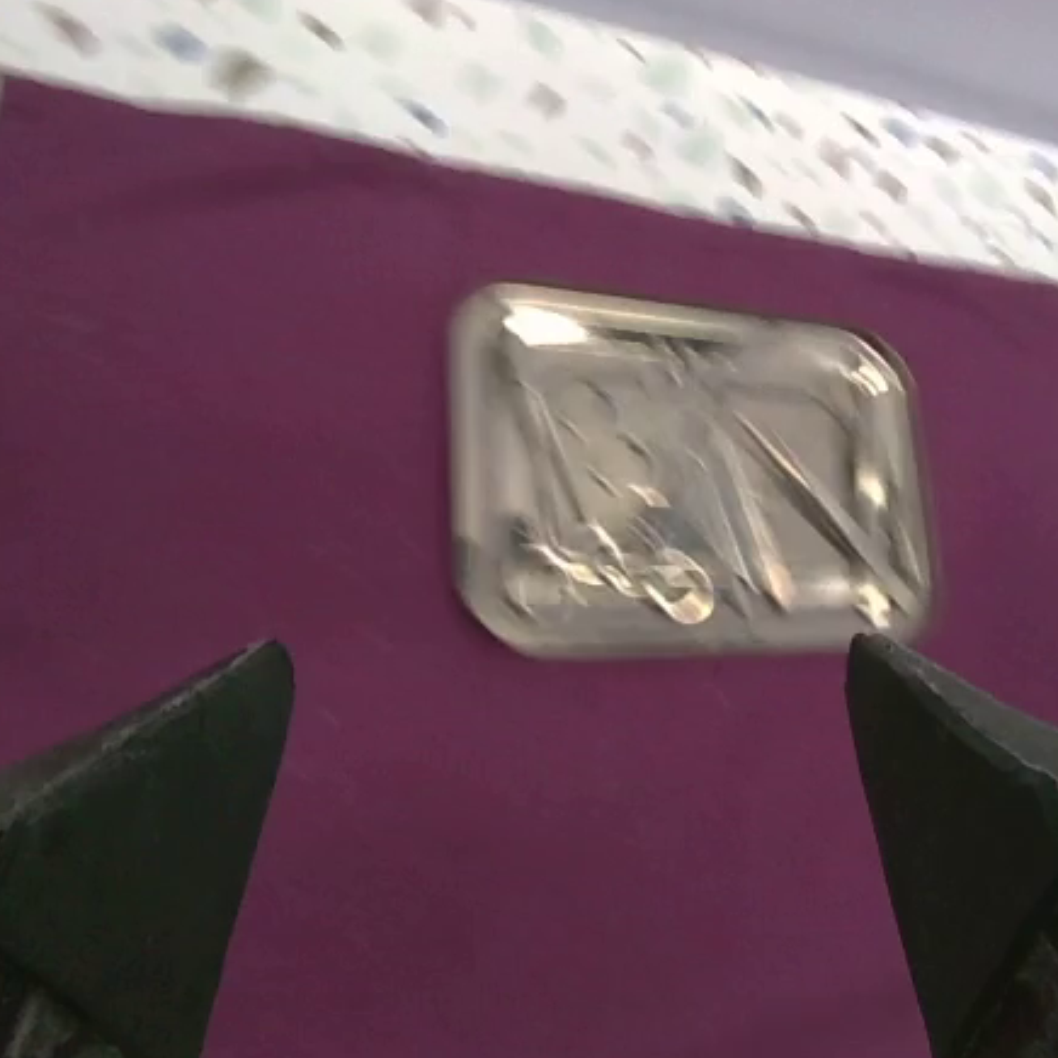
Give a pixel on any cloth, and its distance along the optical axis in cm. x=195, y=391, 36.3 centimeters
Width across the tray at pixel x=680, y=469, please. 17.0 centimeters
